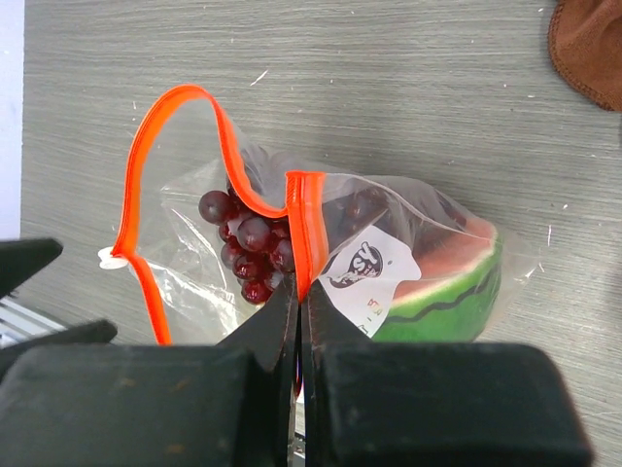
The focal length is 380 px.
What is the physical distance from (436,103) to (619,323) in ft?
0.74

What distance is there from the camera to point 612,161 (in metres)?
0.28

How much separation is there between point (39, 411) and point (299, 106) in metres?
0.38

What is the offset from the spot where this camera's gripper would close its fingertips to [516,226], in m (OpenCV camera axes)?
(0.175, -0.028, 0.162)

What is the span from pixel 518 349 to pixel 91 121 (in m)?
0.60

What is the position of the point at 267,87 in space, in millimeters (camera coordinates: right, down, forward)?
(-40, -158, 398)

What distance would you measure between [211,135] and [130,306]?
263 mm

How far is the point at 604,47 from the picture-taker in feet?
0.87

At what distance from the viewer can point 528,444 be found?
29 mm

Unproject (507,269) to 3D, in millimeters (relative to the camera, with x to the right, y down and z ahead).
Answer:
(168, 26, 316)

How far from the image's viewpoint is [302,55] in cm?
37.8

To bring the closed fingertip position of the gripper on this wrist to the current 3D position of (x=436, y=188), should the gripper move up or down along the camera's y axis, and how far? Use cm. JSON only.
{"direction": "up", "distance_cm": 6.2}

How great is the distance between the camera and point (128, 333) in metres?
0.53

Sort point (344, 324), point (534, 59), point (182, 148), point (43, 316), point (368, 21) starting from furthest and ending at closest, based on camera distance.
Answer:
point (43, 316) > point (182, 148) > point (368, 21) > point (534, 59) > point (344, 324)

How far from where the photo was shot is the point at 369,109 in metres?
0.35

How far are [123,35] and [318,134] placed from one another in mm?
305

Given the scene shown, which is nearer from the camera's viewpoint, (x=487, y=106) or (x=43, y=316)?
(x=487, y=106)

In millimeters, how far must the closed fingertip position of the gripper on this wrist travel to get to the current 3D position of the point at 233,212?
81

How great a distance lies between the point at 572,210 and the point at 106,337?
339 millimetres

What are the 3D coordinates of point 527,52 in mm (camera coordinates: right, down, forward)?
(174, -146, 297)

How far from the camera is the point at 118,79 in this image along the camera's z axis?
490 millimetres

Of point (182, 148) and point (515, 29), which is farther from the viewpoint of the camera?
point (182, 148)

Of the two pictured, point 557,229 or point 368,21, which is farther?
point 368,21

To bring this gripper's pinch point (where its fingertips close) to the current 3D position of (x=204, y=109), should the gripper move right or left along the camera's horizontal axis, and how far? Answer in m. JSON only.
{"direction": "left", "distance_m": 0.114}

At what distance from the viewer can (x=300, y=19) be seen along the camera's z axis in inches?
14.80

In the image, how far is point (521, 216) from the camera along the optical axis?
0.31 meters

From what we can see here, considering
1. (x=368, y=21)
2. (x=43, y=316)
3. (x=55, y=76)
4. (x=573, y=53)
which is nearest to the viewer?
(x=573, y=53)
